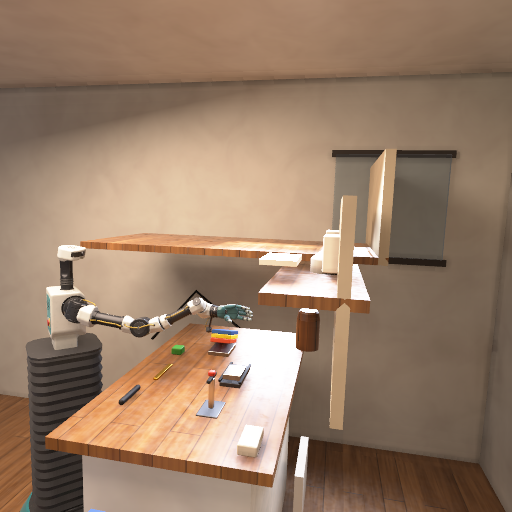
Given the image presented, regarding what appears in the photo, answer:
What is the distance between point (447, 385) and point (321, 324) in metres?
1.040

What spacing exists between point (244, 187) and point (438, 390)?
216.2cm

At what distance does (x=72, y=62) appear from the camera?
2752 millimetres

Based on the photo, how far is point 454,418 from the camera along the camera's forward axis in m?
3.016

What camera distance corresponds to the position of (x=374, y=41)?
88.65 inches

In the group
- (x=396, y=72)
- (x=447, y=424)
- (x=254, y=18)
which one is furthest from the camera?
(x=447, y=424)

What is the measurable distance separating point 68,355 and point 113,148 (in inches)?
76.43

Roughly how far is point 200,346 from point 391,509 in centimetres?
162.7

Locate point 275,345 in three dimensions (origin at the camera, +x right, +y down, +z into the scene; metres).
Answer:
(0.118, 0.543, 2.397)

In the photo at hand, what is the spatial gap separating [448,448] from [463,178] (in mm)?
2051

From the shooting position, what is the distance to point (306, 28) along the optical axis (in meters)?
2.114

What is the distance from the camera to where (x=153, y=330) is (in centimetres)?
193.8

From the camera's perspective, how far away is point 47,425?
1.997 m

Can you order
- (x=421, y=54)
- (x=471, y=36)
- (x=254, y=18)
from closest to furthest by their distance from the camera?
(x=254, y=18) < (x=471, y=36) < (x=421, y=54)

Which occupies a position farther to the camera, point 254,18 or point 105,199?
point 105,199

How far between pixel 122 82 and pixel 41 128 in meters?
0.873

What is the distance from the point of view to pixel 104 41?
237.1 cm

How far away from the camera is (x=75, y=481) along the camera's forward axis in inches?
82.91

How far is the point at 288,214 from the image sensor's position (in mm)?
3085

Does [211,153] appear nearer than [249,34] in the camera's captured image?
No

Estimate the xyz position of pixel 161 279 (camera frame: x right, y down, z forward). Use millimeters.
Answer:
(-805, 200, 3368)

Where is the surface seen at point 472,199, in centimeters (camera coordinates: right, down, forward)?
(153.9, -40.2, 281.0)

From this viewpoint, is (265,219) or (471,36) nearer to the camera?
(471,36)
